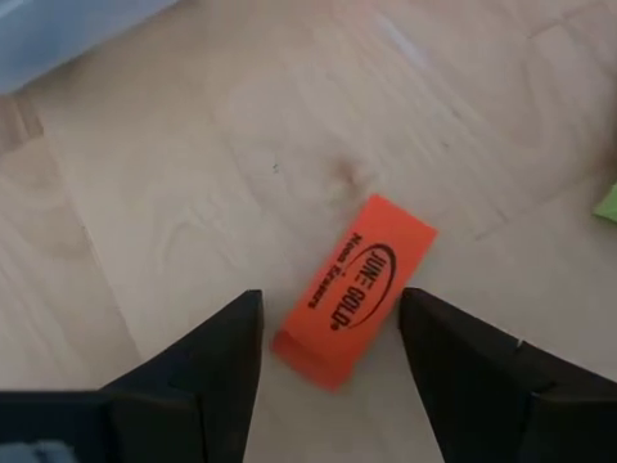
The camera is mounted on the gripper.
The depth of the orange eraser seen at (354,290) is 4 inches.
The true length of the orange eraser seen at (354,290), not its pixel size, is 2 inches.
